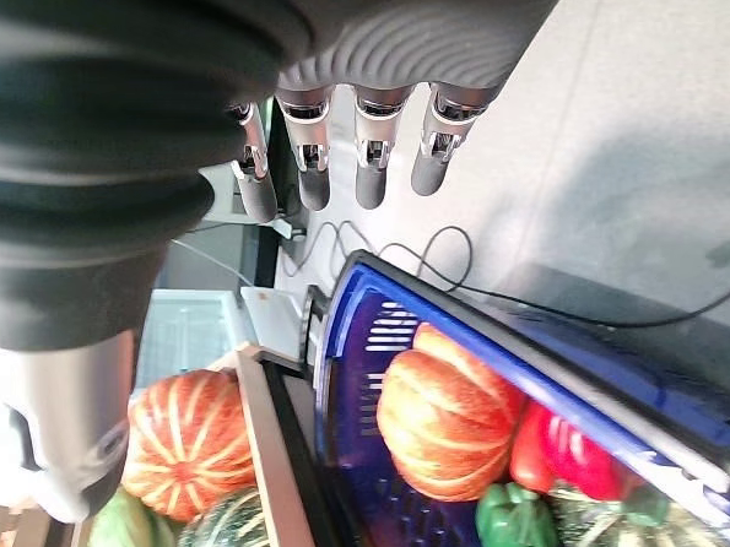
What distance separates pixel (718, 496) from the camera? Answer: 14.3 cm
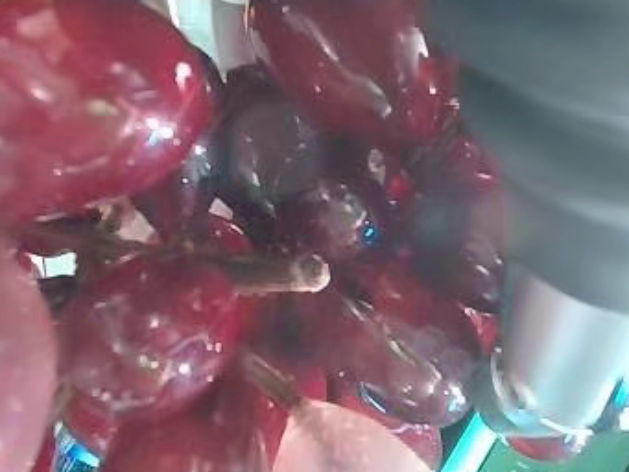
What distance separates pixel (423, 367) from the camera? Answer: 9.2 cm
